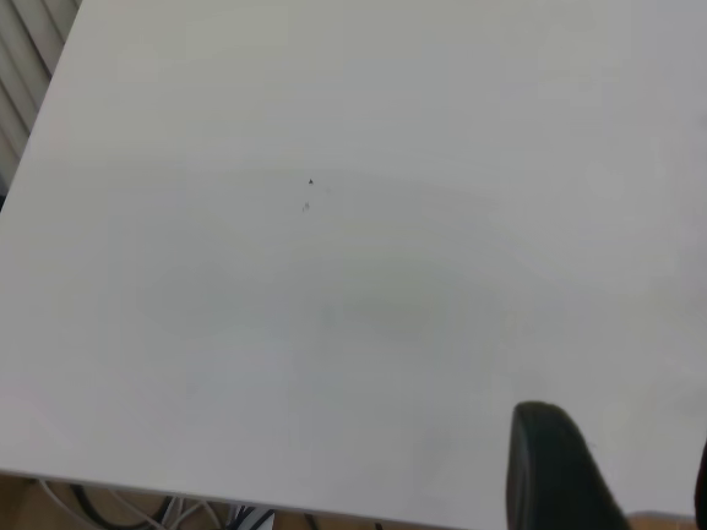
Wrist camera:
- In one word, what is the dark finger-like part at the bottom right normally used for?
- Gripping
- How far are the surface at [458, 137] and the ribbed white panel at [1, 91] from each other? Spell it out.
- eight hundred seventy-eight millimetres
- Report the point-to-point distance between the surface at [114, 6] and the surface at [47, 260]. Spell it out.
- two hundred forty-four millimetres
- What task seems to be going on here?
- No clear task is visible; the gripper is just held over a mostly bare white surface.
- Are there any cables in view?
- Yes, near the bottom left.
